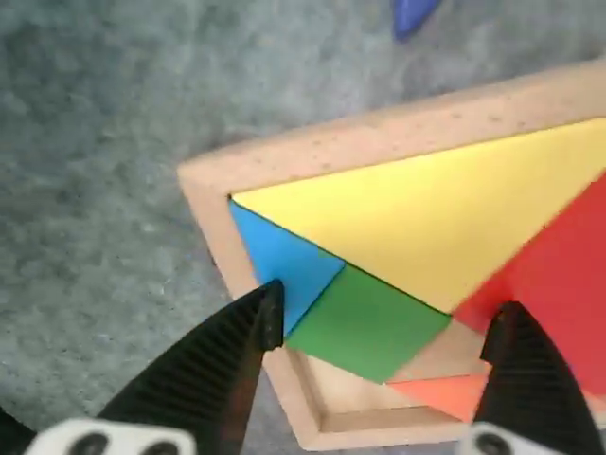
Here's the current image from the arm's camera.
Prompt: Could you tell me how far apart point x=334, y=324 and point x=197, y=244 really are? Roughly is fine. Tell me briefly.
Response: Straight line: 0.05 meters.

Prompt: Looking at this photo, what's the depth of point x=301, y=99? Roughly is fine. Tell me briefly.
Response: The camera is 0.10 meters from point x=301, y=99.

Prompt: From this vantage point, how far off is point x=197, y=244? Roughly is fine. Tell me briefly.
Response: The camera is 0.13 meters from point x=197, y=244.

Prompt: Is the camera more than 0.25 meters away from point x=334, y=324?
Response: No

